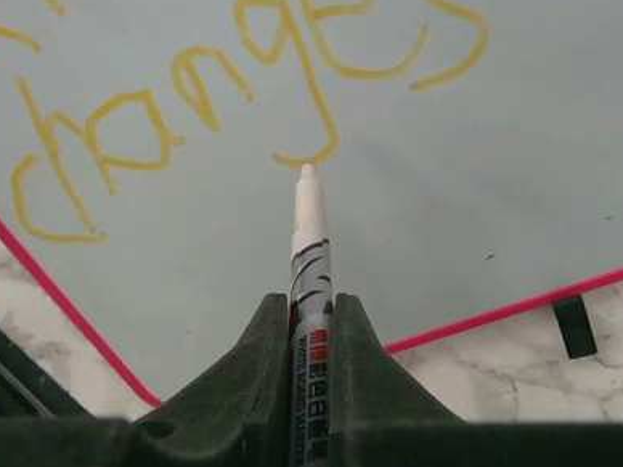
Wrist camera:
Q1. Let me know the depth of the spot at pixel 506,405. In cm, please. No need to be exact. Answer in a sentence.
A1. From the lens, the spot at pixel 506,405 is about 30 cm away.

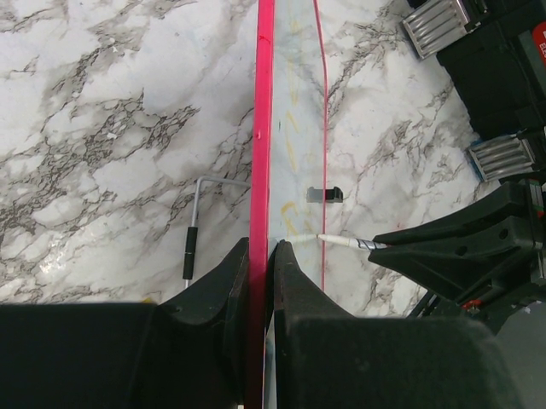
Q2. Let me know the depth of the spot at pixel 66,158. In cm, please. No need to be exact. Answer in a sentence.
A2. From the lens, the spot at pixel 66,158 is about 30 cm away.

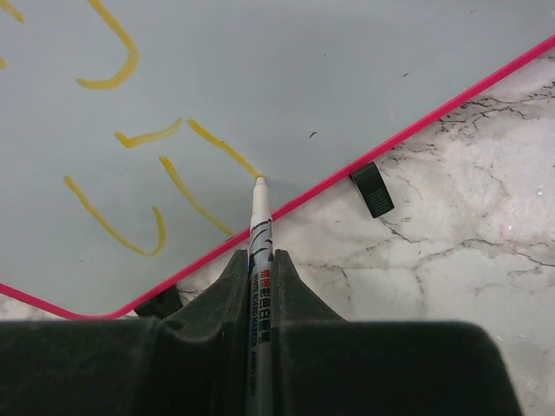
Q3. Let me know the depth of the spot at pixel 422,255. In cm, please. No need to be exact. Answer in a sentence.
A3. From the lens, the spot at pixel 422,255 is about 20 cm away.

